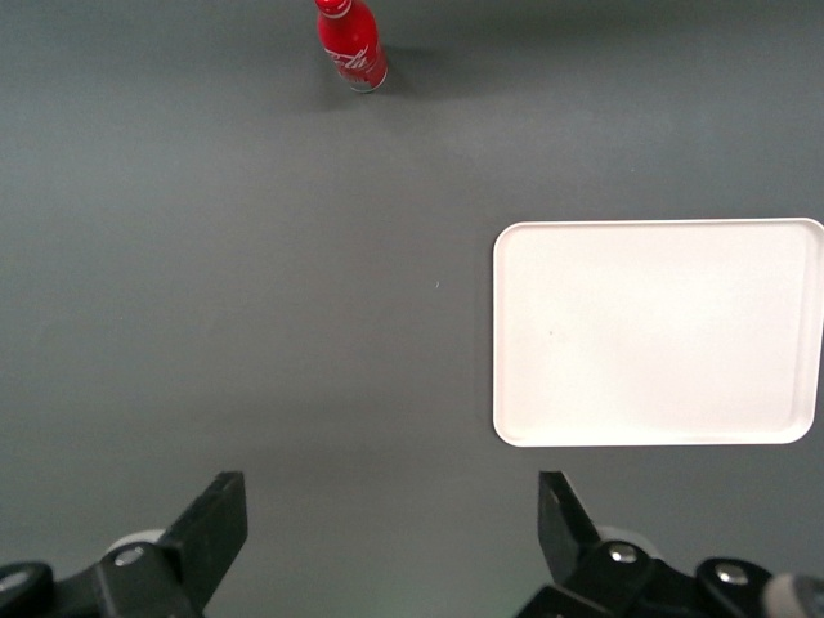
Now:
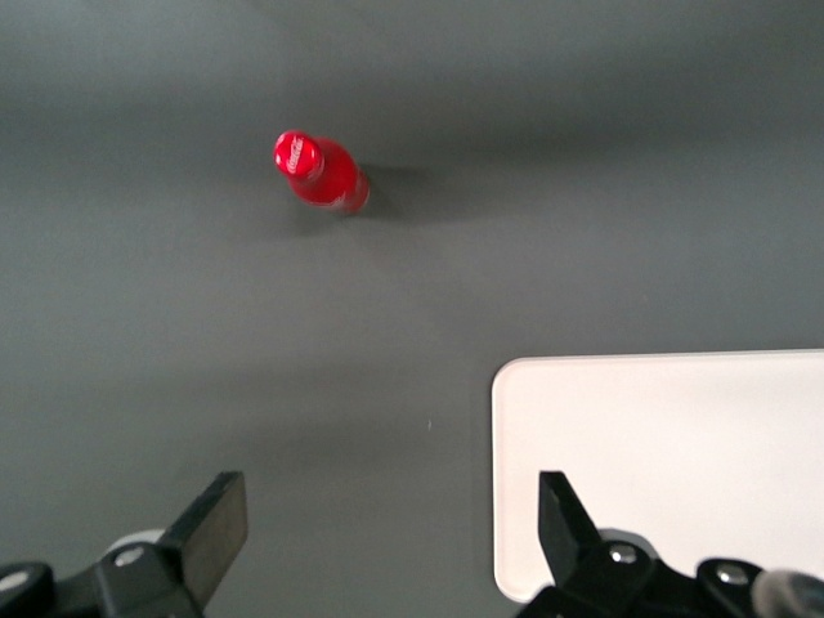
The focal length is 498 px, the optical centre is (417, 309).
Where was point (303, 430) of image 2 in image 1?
[324, 288]
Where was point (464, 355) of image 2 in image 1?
[469, 221]
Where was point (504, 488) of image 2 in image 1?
[503, 344]
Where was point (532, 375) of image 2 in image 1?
[530, 240]
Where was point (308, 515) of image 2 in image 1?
[328, 366]
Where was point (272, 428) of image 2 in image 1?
[297, 285]
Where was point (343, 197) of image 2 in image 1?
[364, 53]
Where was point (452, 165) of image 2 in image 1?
[461, 46]
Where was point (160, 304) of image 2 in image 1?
[200, 172]
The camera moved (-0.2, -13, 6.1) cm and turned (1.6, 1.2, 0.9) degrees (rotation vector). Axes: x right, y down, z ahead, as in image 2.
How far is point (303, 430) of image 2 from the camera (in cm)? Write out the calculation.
Same point in image 1: (324, 288)
Lens distortion: small
With the camera's turn undone = (324, 288) rotated by (-1.6, -1.2, -0.9) degrees = (313, 303)
Disparity in y = 303 - 430 = -127 px
Pixels from centre = 303 - 309 = -6 px
Depth = (focal length · move down - pixels from centre · move ahead) / disparity = (498 · (-13) - (-6) · 6.1) / (-127) = (-6474 - (-36.6)) / (-127) = -6437.4 / (-127) = 50.7 cm
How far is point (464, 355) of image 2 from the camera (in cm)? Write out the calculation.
Same point in image 1: (469, 221)
Lens distortion: small
With the camera's turn undone = (469, 221) rotated by (-1.6, -1.2, -0.9) degrees = (457, 235)
Disparity in y = 235 - 355 = -120 px
Pixels from centre = 235 - 309 = -74 px
Depth = (focal length · move down - pixels from centre · move ahead) / disparity = (498 · (-13) - (-74) · 6.1) / (-120) = (-6474 - (-451.4)) / (-120) = -6022.6 / (-120) = 50.2 cm
